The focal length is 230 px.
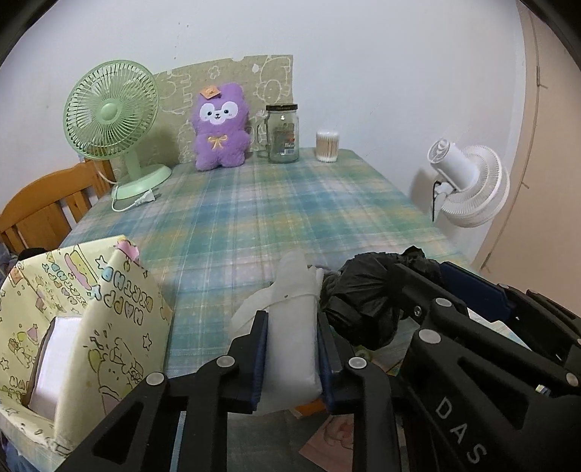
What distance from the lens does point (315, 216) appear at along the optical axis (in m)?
0.335

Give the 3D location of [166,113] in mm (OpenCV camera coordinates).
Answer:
(-331, -343, 503)

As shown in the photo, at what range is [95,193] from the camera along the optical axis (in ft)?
1.808

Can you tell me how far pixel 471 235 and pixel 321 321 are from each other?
127.9 cm

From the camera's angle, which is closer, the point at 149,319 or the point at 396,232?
the point at 149,319

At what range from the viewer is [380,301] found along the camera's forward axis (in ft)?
0.378

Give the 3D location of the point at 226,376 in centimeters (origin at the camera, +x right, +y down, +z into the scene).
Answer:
(-2.2, 4.6, 6.5)

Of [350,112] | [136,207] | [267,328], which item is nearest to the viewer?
[267,328]

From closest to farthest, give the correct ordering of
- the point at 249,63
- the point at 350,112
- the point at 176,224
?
the point at 176,224, the point at 249,63, the point at 350,112

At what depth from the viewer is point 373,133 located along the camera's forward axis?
2.067ft

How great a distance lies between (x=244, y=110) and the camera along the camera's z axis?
1.630 ft

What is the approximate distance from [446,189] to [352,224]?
48.9 centimetres

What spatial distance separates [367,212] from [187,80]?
0.550 meters

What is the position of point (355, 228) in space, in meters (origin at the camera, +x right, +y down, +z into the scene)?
(0.088, -0.011, 0.309)

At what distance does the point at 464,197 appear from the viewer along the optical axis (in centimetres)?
54.7

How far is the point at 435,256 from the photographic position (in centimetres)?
26.2

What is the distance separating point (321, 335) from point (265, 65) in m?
0.628

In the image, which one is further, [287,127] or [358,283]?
[287,127]

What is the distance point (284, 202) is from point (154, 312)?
26.0cm

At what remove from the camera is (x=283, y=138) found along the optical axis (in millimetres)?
498

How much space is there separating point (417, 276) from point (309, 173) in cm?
40.8

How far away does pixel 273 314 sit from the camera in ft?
0.376

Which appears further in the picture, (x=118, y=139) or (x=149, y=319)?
(x=118, y=139)
